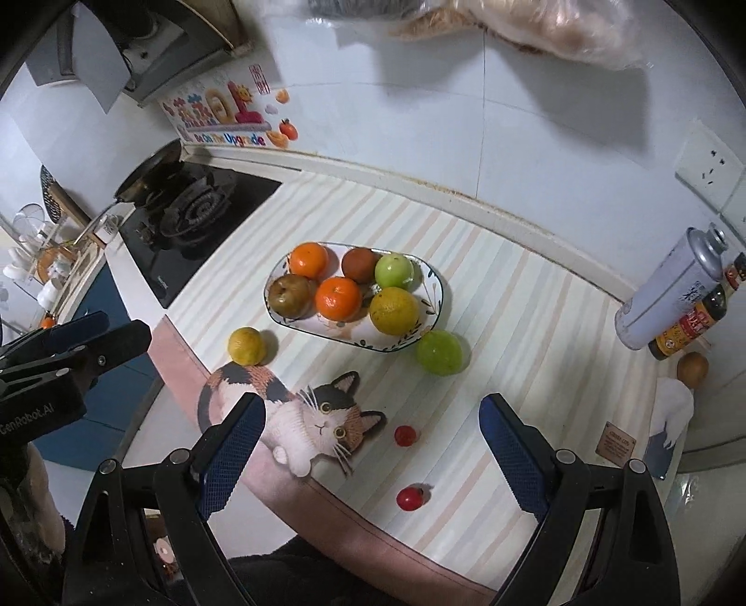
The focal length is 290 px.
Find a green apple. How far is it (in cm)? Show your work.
Pixel: (439, 352)
Edges: (416, 353), (462, 353)
Size in the image = 462 - 416 = 46 px
Real size ~ 5.7 cm
Depth = focal length * real size / size in the image = 290 * 5.7 / 46 = 35.9 cm
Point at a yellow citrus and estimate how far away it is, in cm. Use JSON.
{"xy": [246, 345], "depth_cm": 37.6}
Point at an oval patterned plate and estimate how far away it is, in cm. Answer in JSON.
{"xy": [437, 299], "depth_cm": 38.4}
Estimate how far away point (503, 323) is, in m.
0.378
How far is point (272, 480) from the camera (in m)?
0.330
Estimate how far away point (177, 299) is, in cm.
51.2
